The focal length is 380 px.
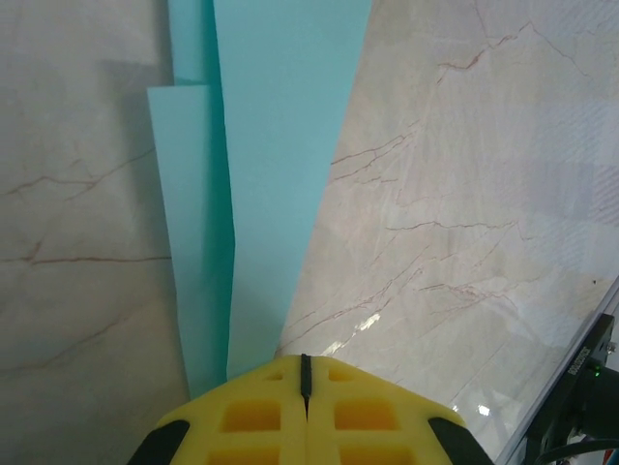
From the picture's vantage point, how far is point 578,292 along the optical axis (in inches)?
11.79

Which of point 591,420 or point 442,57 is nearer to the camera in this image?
point 442,57

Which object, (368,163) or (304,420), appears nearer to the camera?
(304,420)

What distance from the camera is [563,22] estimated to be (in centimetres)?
17.2

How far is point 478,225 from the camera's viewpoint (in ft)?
0.509

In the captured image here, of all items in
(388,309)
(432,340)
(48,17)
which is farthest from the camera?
(432,340)

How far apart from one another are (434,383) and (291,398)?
0.361ft

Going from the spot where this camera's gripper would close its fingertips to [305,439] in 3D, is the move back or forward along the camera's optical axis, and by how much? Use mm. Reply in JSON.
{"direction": "back", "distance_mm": 35}

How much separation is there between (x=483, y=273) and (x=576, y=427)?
26.6 centimetres

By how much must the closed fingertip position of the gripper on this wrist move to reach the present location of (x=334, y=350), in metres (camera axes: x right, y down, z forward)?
(0.008, -0.002, 0.016)

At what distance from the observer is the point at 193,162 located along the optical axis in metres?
0.068

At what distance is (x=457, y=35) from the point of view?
119mm

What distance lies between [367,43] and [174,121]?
0.180ft

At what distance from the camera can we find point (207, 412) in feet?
0.212

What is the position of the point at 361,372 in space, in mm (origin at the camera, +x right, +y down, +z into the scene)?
(12, 29, 79)

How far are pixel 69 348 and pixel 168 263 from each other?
0.83 inches

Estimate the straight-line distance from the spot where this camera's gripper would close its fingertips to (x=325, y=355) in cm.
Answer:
1.5

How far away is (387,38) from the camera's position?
0.098 meters

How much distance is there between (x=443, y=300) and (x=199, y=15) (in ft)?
0.418

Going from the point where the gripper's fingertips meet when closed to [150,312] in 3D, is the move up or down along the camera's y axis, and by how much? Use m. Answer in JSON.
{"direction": "up", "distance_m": 0.021}

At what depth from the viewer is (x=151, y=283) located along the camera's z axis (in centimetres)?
7.0

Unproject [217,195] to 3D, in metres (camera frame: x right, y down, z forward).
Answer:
(-0.016, -0.007, 0.071)

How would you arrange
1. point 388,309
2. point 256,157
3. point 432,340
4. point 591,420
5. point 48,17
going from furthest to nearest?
point 591,420 > point 432,340 > point 388,309 > point 256,157 > point 48,17

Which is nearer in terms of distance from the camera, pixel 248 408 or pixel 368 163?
pixel 248 408

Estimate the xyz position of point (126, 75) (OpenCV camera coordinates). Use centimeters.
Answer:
(-2.8, -2.5, 6.0)

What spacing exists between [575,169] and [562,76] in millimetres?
71

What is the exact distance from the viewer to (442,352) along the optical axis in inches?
6.16
